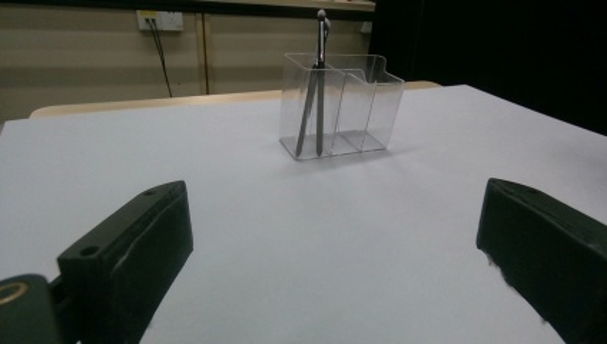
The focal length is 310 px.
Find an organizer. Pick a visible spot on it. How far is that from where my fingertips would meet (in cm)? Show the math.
Where the fingertips would meet: pixel (330, 192), depth ≈ 11.4 cm
Organizer: pixel (361, 89), depth ≈ 32.2 cm
Ahead = object depth − fingertip depth = 32.2 − 11.4 = 20.8 cm
Right of the fingertips ≈ 5.0 cm
Down from the fingertips ≈ -9.3 cm
Straight-line distance = √(ahead² + right² + down²) = √(20.8² + 5.0² + (-9.3)²) = 23.3 cm
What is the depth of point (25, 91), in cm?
115.3
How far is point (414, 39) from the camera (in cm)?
145.6
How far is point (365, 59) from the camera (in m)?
0.37
